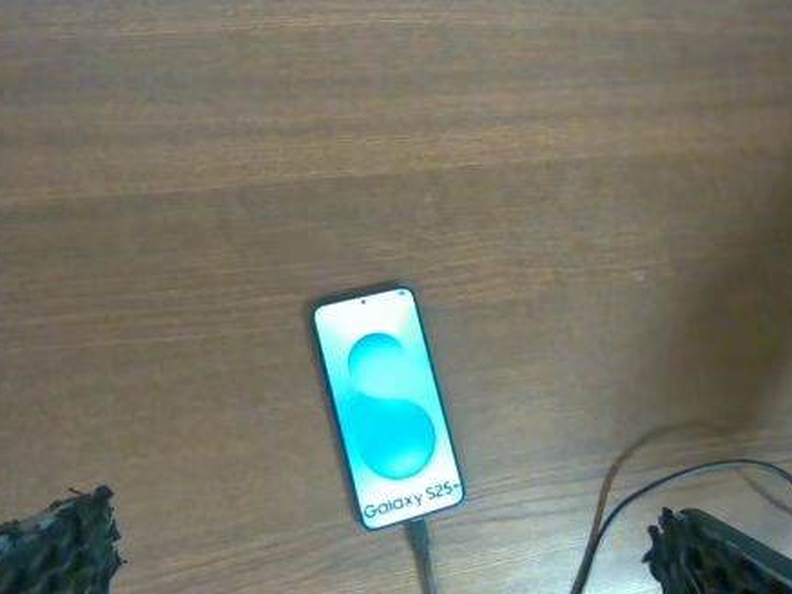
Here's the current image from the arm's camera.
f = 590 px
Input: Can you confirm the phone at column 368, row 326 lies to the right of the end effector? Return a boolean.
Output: false
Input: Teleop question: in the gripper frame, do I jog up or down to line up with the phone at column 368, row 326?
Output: down
